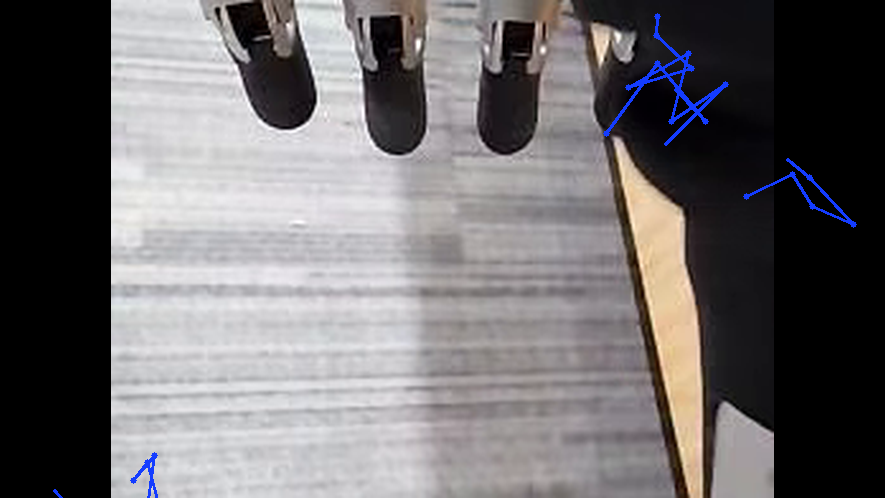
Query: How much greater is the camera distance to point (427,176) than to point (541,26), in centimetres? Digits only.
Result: 61.0
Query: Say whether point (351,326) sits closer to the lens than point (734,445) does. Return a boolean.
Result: False
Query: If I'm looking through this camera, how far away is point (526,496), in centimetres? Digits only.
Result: 64.2
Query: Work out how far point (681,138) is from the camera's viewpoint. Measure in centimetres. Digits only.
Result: 6.4
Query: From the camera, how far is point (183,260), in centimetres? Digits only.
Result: 67.7
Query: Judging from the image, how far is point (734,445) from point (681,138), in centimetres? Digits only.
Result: 3.2
